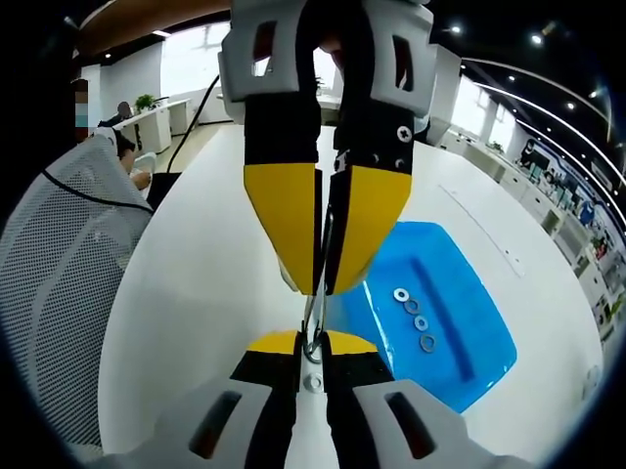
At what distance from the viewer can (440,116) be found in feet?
10.65

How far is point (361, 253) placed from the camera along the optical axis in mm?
68

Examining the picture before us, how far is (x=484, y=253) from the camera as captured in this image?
0.26 metres

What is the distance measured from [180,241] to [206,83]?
4527 mm

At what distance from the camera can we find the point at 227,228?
0.23 metres

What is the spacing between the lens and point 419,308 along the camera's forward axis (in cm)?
17.4

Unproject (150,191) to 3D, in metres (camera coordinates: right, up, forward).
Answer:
(-0.668, 0.193, 0.624)

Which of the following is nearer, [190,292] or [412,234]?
[190,292]

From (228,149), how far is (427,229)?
17.76 inches

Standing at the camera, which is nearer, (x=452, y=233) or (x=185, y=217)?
(x=185, y=217)

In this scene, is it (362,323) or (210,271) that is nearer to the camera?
(362,323)

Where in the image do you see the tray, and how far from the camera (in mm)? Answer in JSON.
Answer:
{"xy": [460, 294], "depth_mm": 158}

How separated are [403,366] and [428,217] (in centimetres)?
25.5

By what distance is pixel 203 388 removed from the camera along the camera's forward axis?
0.05 metres

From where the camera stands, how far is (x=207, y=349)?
5.02 inches

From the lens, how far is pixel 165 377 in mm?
99

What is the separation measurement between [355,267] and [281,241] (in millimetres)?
27

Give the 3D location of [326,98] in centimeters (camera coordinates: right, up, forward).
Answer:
(14.6, 189.2, 232.4)
